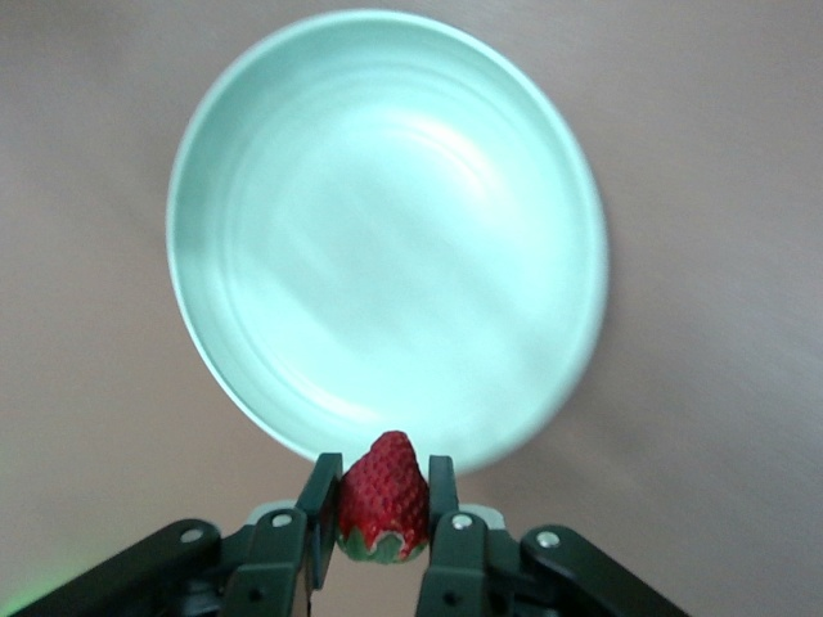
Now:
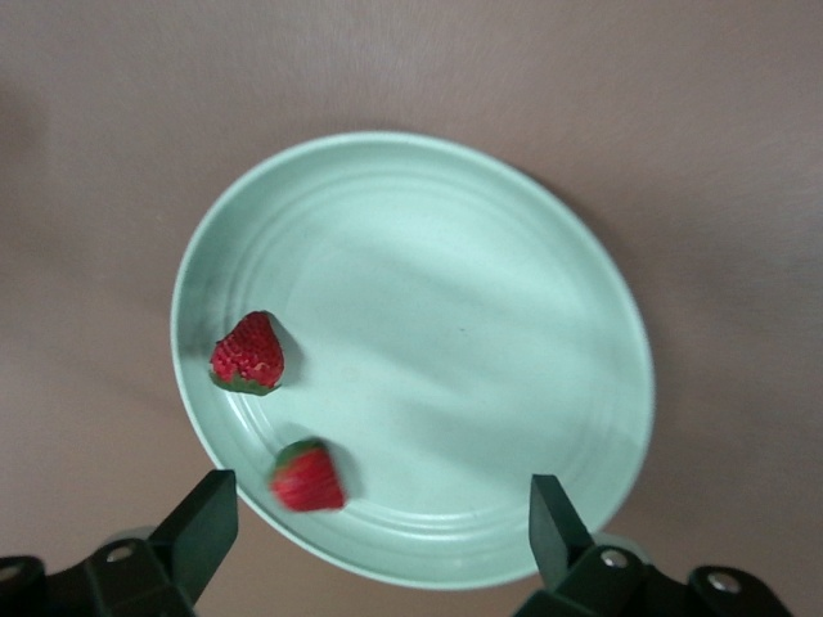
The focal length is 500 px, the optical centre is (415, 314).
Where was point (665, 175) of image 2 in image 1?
[670, 175]
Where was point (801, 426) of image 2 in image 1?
[687, 433]
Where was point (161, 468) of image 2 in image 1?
[113, 275]
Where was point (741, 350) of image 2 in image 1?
[667, 351]
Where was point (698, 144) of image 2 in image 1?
[707, 160]
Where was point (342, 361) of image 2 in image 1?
[328, 233]
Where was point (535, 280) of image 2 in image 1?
[527, 222]
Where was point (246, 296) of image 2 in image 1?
[267, 138]
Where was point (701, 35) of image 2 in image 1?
[748, 67]
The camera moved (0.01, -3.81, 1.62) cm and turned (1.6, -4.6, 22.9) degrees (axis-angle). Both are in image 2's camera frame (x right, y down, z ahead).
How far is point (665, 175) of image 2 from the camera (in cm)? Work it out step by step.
In image 1: (670, 175)
Lens distortion: small
Corrected for the turn = (670, 175) rotated by (-1.6, 4.6, -22.9) degrees = (644, 86)
Shift in y = 86 − 175 = -89 px
Pixels from centre = 86 − 314 = -228 px
Depth = (focal length × move down − pixels from centre × move ahead) ÷ shift = (500 × (-3.81) − (-228) × 1.62) ÷ (-89) = (-1905 − (-369.36)) ÷ (-89) = -1535.64 ÷ (-89) = 17.3 cm
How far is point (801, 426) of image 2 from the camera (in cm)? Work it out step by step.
In image 1: (687, 433)
Lens distortion: small
Corrected for the turn = (687, 433) rotated by (-1.6, 4.6, -22.9) degrees = (772, 324)
Shift in y = 324 − 426 = -102 px
Pixels from centre = 324 − 314 = 10 px
Depth = (focal length × move down − pixels from centre × move ahead) ÷ shift = (500 × (-3.81) − 10 × 1.62) ÷ (-102) = (-1905 − 16.2) ÷ (-102) = -1921.2 ÷ (-102) = 18.8 cm
